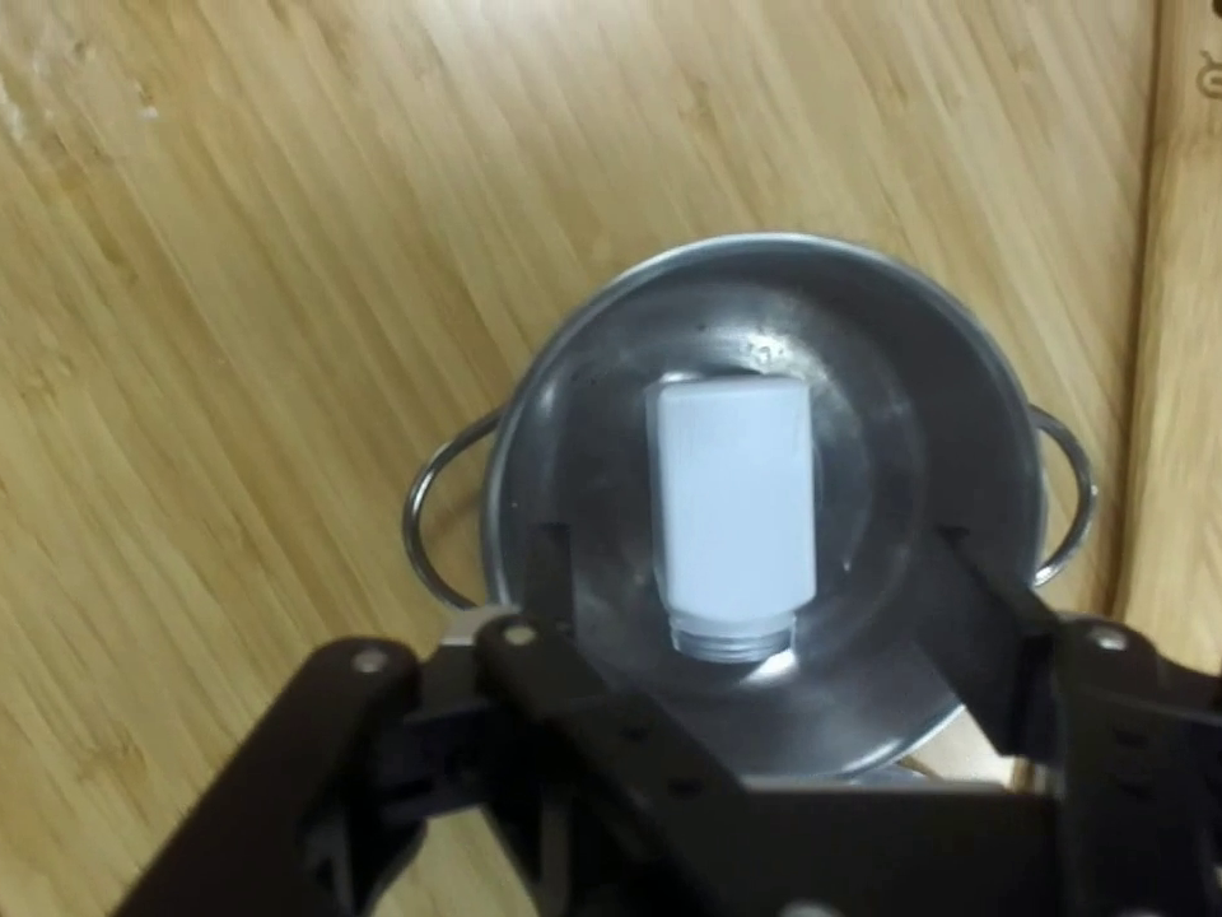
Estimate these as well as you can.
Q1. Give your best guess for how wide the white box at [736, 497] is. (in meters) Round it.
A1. That'd be about 0.03 meters.

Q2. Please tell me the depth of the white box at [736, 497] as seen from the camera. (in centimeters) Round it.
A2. It's about 20 centimeters away.

